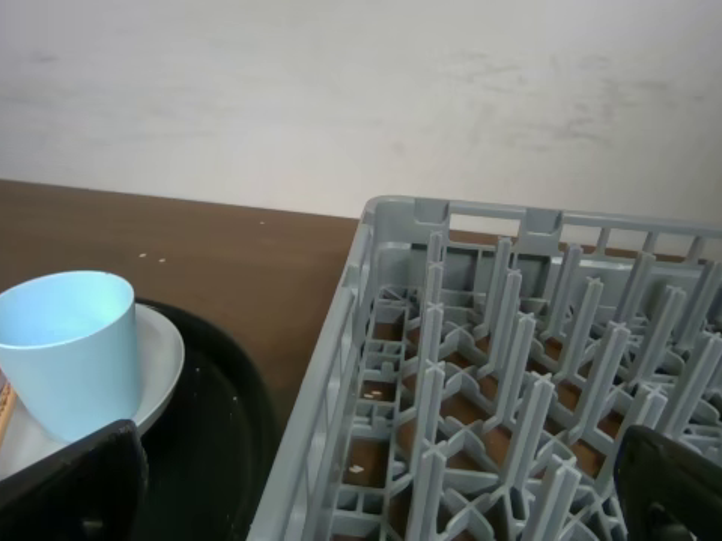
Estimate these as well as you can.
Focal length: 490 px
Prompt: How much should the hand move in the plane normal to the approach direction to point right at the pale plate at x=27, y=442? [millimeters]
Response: left: 213; down: 149

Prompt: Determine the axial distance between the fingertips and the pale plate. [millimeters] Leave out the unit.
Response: 153

